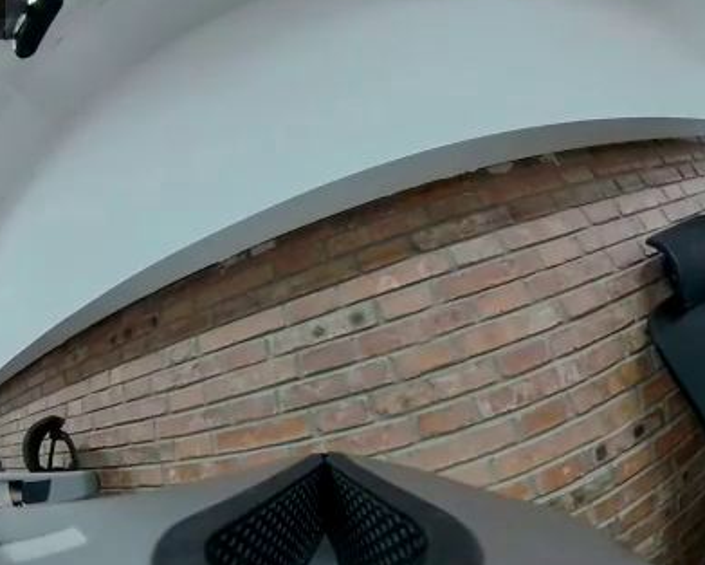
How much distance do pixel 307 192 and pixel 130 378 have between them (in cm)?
67.4

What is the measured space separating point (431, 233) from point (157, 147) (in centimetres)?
72.1

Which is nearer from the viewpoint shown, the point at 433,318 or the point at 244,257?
the point at 433,318

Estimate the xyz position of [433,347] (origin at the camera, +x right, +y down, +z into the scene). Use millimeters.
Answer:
(154, 119, 492)

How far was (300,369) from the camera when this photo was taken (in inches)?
20.33

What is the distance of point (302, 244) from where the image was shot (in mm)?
619

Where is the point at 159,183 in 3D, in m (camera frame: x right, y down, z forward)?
(-0.457, -0.254, 0.559)

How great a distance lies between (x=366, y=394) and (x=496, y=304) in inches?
12.09

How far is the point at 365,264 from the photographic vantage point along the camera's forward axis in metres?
0.576

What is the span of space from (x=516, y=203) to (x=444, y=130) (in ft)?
0.771

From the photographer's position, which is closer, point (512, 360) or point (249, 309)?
point (512, 360)

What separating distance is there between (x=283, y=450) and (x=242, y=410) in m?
0.124

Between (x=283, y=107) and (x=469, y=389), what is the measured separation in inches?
27.87

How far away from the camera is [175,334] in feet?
1.957

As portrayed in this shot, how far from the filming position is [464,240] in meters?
0.560

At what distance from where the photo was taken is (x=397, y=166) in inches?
19.94

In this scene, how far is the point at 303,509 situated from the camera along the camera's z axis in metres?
0.078

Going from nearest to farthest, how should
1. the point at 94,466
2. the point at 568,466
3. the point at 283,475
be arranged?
the point at 283,475 → the point at 568,466 → the point at 94,466

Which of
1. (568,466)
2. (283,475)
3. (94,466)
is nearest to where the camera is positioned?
(283,475)

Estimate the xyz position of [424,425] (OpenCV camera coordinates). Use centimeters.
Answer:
(13.4, 25.4, 44.2)

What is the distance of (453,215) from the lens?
1.916 ft

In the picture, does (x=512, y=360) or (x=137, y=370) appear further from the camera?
(x=137, y=370)

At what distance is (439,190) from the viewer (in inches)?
24.07
